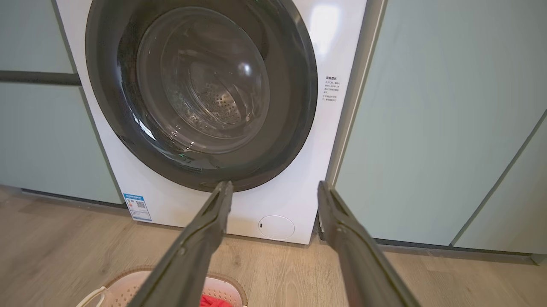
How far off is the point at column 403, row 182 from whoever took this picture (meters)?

0.548 m

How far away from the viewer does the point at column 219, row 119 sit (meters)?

0.506 m

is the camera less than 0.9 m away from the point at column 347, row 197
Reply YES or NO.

YES

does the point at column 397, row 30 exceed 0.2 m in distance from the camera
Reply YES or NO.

YES

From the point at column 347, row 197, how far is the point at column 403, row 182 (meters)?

0.148 m

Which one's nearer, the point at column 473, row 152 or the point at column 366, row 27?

the point at column 366, row 27

